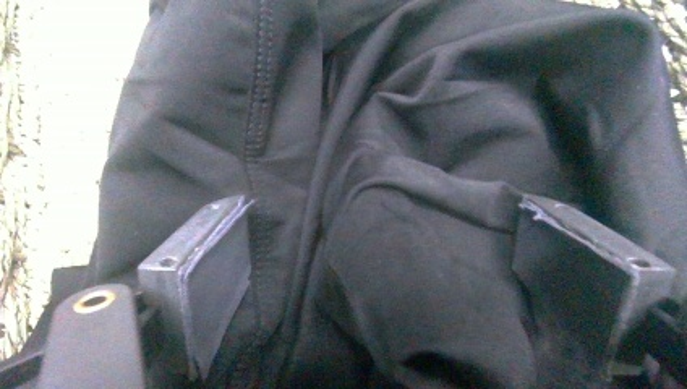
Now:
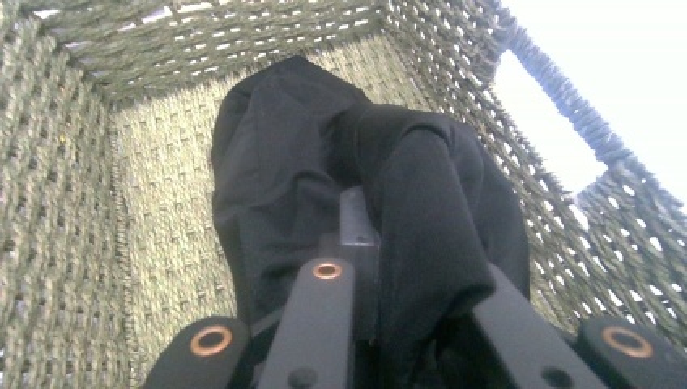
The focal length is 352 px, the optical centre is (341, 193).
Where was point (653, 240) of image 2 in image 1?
out of view
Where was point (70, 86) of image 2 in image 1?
out of view
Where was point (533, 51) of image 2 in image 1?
out of view
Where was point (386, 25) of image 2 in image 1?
out of view
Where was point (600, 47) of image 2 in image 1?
out of view
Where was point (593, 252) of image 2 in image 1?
out of view
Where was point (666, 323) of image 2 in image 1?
out of view
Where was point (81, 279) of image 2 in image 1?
out of view
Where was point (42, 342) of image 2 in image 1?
out of view
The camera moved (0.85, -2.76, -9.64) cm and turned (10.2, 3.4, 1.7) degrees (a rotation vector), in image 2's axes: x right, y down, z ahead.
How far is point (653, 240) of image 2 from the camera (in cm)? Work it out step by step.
Match in image 1: out of view, so can't triangulate
Depth ≈ 13.8 cm
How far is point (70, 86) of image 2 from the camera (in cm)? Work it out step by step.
Match in image 1: out of view, so can't triangulate
Depth ≈ 23.4 cm
